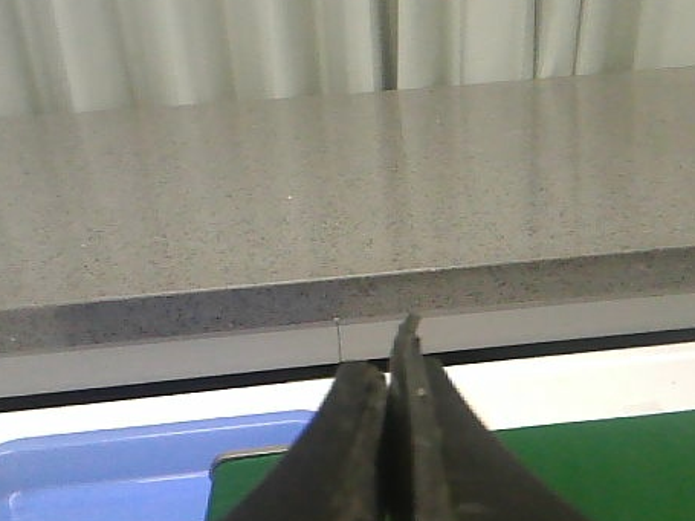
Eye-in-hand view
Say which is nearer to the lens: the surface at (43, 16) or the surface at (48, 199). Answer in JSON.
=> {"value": "surface at (48, 199)"}
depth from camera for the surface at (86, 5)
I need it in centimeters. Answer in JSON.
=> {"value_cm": 112.5}
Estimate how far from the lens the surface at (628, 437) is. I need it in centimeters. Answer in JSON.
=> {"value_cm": 43.6}
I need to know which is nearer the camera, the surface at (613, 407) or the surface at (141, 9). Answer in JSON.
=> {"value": "surface at (613, 407)"}
